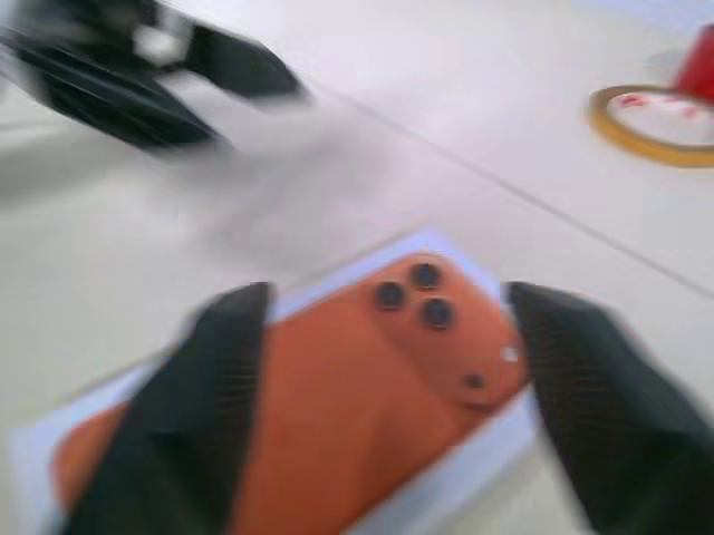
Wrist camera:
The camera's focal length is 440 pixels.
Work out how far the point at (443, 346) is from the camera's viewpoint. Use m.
The point at (443, 346) appears at a camera distance of 0.173 metres.

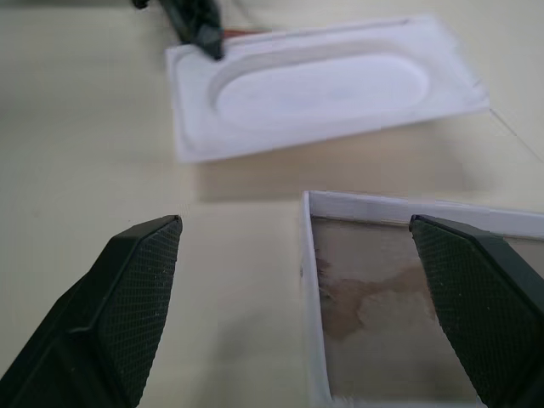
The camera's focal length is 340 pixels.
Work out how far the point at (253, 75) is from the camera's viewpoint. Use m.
The point at (253, 75) appears at a camera distance of 0.200 metres.

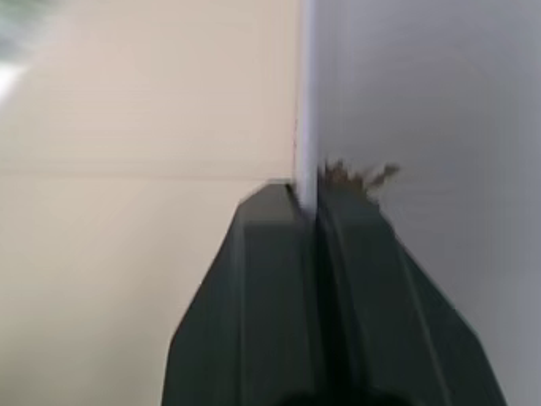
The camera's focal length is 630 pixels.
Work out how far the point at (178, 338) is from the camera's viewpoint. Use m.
The point at (178, 338) appears at a camera distance of 0.069 metres.

